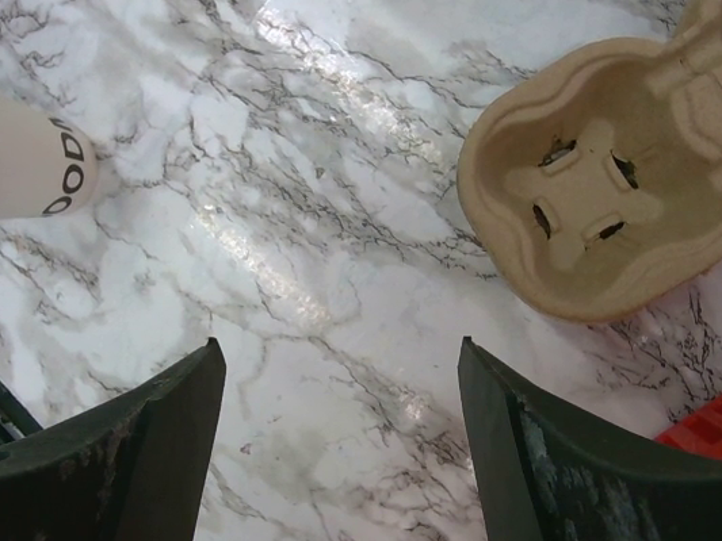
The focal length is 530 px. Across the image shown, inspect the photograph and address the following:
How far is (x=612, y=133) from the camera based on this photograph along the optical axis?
0.254m

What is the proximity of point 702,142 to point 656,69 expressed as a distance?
0.118 ft

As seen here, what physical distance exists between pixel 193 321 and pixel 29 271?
0.135 m

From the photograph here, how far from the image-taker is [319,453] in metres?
0.331

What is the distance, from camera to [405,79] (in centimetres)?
30.7

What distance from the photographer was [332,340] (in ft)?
1.067

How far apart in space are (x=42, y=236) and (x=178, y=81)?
0.148 metres

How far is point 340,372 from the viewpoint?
32.5 centimetres

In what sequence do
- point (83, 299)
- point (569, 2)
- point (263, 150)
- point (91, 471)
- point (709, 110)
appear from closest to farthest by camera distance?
1. point (91, 471)
2. point (709, 110)
3. point (569, 2)
4. point (263, 150)
5. point (83, 299)

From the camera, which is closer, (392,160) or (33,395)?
(392,160)

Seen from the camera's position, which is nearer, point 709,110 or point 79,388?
point 709,110

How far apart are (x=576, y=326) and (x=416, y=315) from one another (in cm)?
8.9

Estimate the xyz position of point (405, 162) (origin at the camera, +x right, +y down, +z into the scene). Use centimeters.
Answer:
(2.6, -6.2, 30.9)

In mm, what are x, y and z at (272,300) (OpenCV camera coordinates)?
(-55, 19, 333)

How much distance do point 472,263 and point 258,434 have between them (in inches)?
6.88

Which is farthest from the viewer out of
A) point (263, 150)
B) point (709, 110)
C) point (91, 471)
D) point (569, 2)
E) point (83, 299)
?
point (83, 299)

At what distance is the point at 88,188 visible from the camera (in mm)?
354

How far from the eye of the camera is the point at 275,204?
0.330 metres

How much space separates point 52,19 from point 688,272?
1.342ft

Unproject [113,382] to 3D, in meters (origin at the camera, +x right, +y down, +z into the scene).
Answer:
(-0.172, 0.078, 0.366)

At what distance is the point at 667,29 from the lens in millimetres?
274

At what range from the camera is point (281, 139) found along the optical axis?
1.072ft

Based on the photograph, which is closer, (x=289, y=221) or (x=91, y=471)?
(x=91, y=471)
